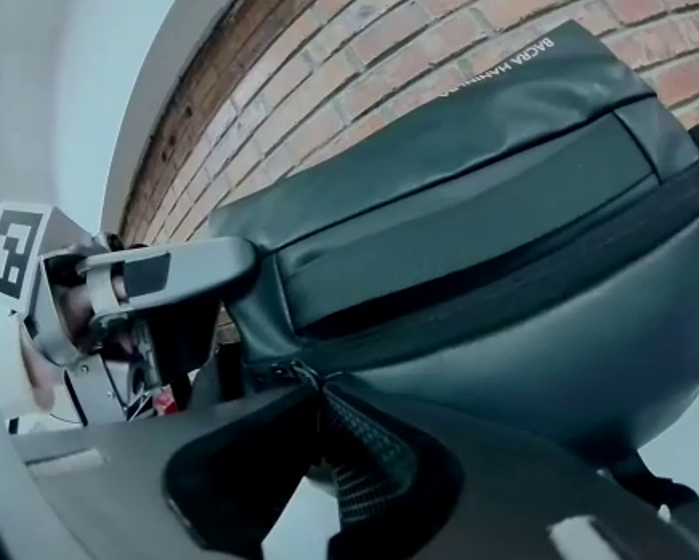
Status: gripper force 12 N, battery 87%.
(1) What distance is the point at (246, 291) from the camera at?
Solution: 139 mm
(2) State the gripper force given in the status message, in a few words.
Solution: 12 N
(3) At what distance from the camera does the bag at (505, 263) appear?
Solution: 108 mm
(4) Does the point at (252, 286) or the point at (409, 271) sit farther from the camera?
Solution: the point at (252, 286)
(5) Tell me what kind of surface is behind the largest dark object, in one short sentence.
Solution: A brick wall is behind the dark bag.
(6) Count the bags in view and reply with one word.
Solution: One
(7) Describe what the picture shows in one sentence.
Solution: A wide-angle wrist or gripper camera view shows gripper fingers at a dark green bag's zipper in front of a brick wall, with another mechanical gripper at the left.
